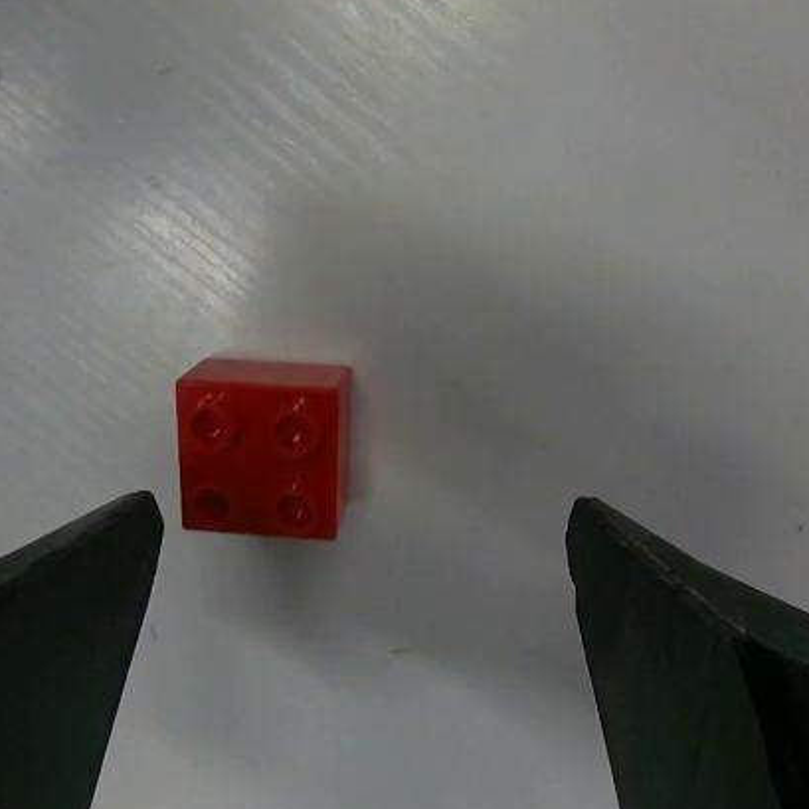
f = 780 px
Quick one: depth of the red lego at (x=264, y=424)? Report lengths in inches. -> 5.9 inches.
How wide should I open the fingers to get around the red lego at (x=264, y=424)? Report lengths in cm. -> 3.3 centimetres.
